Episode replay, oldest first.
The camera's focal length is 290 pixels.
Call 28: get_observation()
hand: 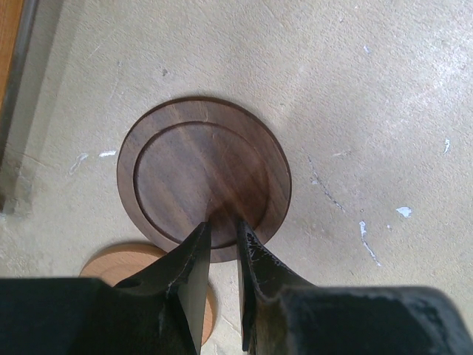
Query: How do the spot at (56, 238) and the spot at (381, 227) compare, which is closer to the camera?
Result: The spot at (381, 227) is nearer.
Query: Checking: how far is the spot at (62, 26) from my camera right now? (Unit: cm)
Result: Depth: 13.0 centimetres.
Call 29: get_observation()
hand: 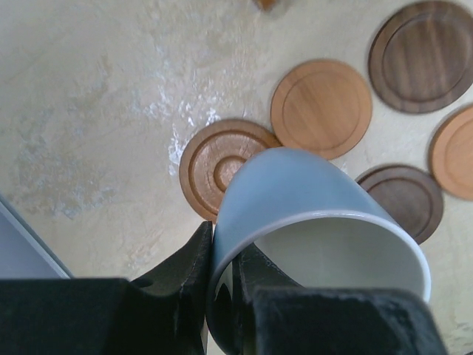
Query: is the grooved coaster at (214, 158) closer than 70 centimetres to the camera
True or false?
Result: True.
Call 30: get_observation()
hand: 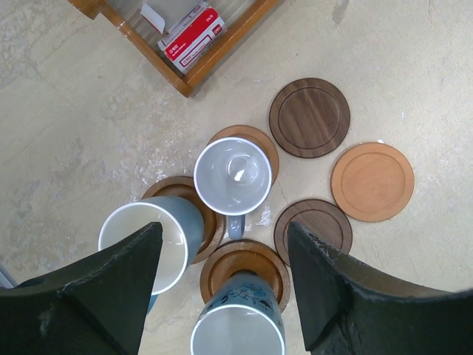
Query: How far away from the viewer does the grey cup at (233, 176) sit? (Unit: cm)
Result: Approximately 33.5 centimetres.
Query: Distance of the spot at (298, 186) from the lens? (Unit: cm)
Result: Its depth is about 33.8 centimetres.
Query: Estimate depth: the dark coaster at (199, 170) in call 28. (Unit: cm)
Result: 14.6 centimetres.
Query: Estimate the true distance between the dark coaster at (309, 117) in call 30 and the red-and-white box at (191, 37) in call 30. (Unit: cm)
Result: roughly 15.3 centimetres
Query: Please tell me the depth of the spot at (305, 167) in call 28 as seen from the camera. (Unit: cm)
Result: The camera is 14.3 centimetres from the spot at (305, 167) in call 28.
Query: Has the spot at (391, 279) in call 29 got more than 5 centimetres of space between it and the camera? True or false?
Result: True.
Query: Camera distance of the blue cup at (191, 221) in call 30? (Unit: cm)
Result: Estimated at 27.6 centimetres.
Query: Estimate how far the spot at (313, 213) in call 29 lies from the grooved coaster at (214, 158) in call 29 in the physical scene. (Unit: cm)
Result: That's roughly 20.0 centimetres.
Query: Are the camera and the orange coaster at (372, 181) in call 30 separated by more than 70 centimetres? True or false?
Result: False.
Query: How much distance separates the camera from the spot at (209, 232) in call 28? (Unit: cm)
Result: Somewhere near 13.7 centimetres.
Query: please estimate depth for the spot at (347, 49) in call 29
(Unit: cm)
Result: The camera is 24.9 centimetres from the spot at (347, 49) in call 29.
